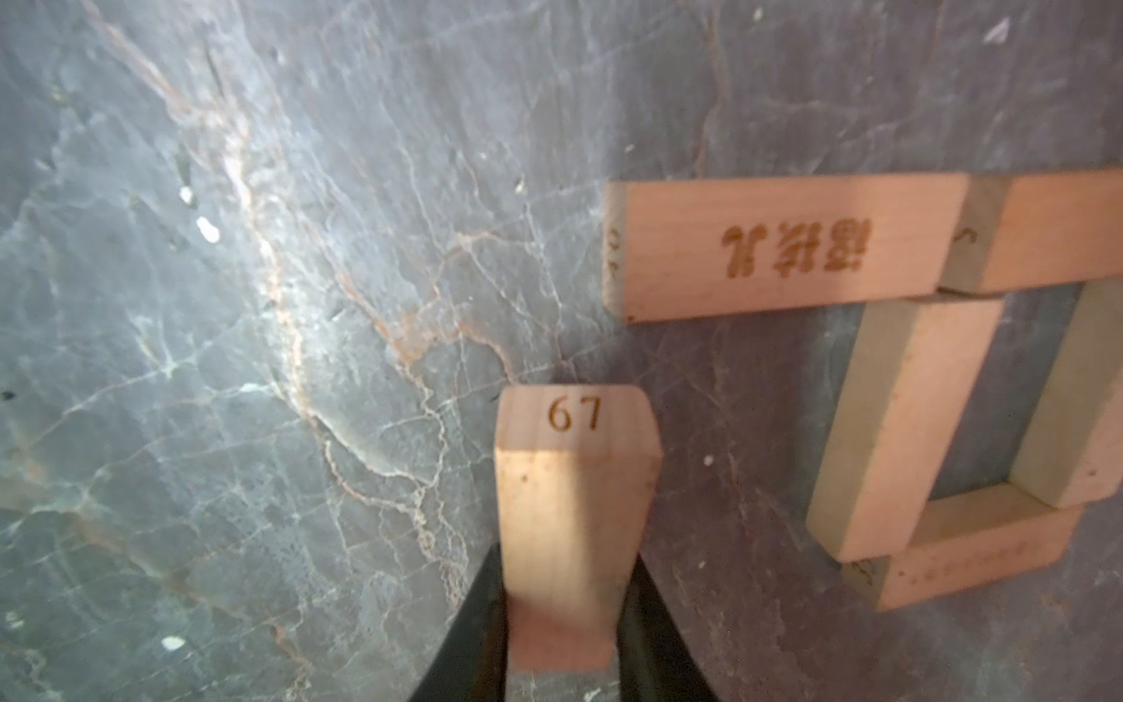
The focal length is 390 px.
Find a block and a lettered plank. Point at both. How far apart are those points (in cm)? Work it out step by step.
Block: pixel (579, 451), depth ≈ 5.9 cm
Lettered plank: pixel (988, 534), depth ≈ 12.7 cm
Difference in the image plane ≈ 14.3 cm
Depth difference = 12.7 - 5.9 = 6.8 cm
Distance = √(difference in the image plane² + depth difference²) = √(14.3² + 6.8²) = 15.8 cm
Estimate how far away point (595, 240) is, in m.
0.087
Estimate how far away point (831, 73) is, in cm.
8.5
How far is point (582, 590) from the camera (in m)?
0.076
